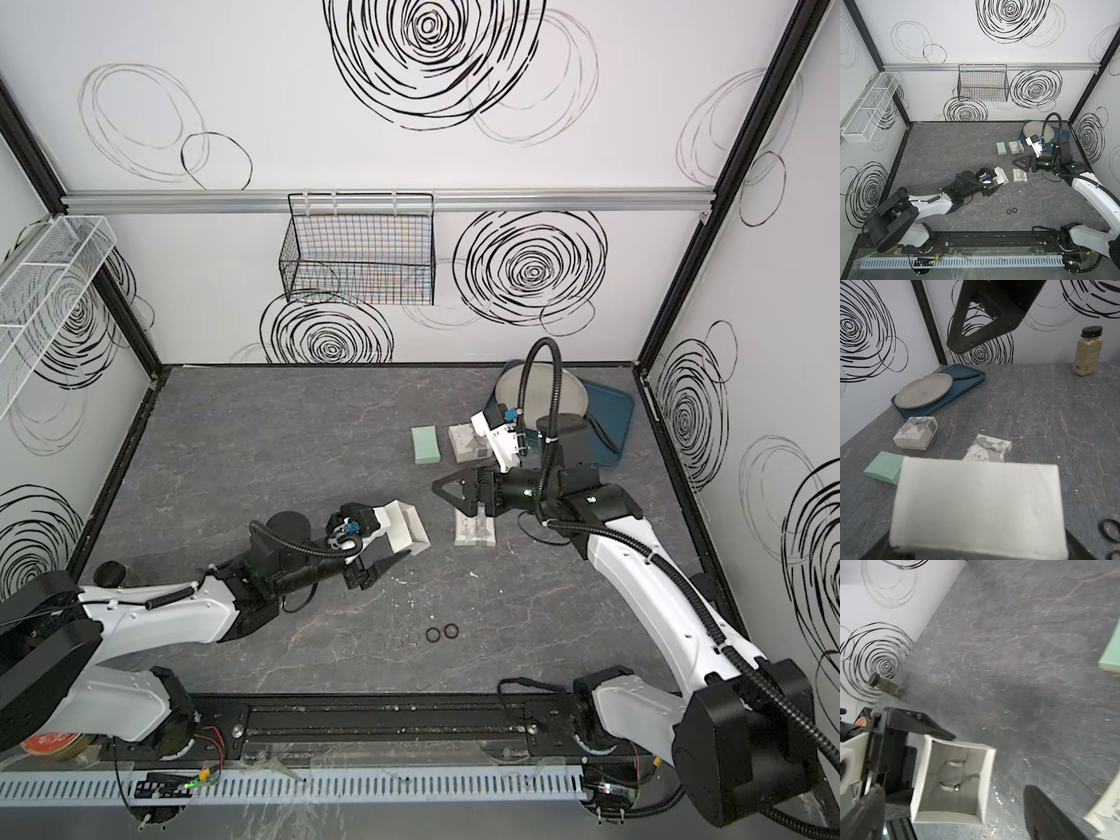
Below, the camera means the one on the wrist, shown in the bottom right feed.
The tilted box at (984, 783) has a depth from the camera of 19 cm.
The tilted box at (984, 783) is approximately 7 cm in width.
